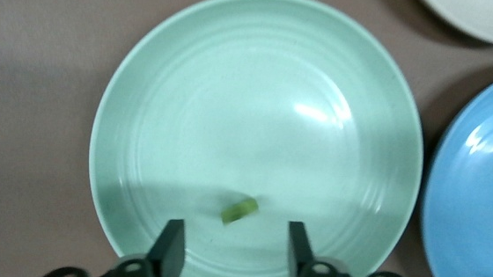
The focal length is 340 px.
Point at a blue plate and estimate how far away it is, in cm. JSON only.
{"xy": [480, 195], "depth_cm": 25.1}
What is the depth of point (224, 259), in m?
0.222
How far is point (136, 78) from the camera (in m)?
0.195
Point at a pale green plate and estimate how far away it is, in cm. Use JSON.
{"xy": [261, 96], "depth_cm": 22.0}
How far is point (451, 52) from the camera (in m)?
0.241
